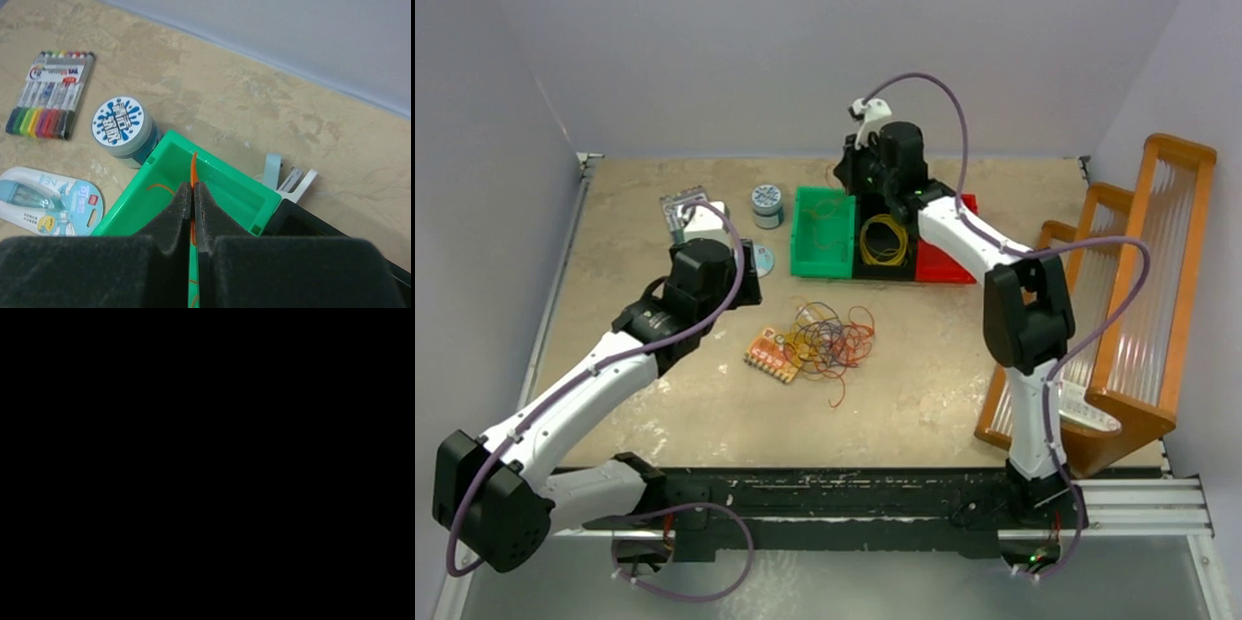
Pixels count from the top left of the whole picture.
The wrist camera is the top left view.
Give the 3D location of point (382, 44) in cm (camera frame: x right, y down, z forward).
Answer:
(16.7, -10.2, 26.7)

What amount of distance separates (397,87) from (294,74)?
11.1 cm

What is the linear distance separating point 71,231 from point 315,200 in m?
0.282

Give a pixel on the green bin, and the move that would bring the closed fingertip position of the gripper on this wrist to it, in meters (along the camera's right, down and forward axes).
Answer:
(227, 176), offset (0.026, 0.002, 0.095)

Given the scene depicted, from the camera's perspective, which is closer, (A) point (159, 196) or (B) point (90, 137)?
(A) point (159, 196)

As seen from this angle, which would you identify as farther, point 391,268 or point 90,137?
point 90,137

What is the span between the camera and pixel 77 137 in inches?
14.68

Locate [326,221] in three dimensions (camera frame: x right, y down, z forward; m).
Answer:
(0.125, 0.070, 0.291)

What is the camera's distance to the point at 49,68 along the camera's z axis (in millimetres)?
407

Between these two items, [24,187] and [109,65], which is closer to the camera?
[24,187]

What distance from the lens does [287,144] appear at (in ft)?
1.070

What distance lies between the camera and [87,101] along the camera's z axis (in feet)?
1.285

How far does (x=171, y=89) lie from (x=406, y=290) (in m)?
0.317

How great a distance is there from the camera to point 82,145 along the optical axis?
1.205 ft

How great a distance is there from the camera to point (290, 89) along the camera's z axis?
0.350 meters

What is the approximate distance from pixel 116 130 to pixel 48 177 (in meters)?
0.144

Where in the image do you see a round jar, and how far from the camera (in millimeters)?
(120, 128), 286 millimeters

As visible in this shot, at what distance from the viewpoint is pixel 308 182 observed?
0.921 feet

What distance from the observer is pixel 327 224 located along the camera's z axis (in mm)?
217

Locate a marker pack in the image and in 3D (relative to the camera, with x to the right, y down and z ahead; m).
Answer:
(49, 96), at (-0.224, -0.083, 0.392)
